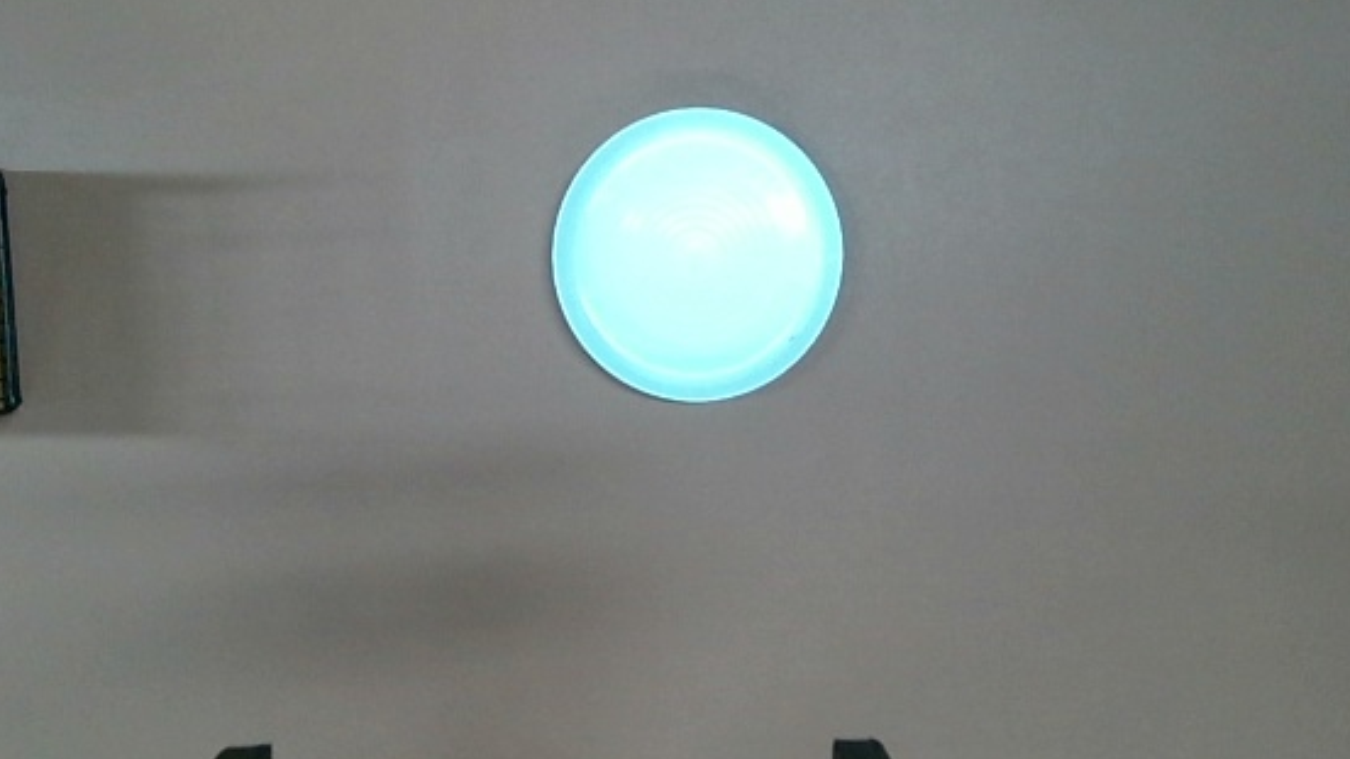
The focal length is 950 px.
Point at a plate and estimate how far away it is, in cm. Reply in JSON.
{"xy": [699, 255], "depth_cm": 61.6}
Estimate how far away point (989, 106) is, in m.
0.604
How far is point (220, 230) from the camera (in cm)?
61.4
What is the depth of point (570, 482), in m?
0.636
